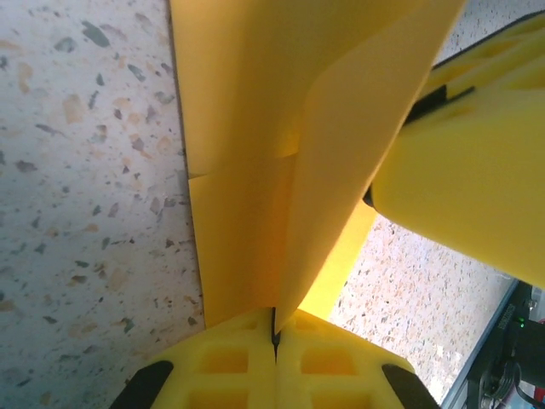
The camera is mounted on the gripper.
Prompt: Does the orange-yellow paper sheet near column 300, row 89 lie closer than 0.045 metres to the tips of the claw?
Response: No

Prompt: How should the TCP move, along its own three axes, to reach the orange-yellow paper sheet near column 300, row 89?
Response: Right: 0.006 metres, up: 0.059 metres, forward: 0.031 metres

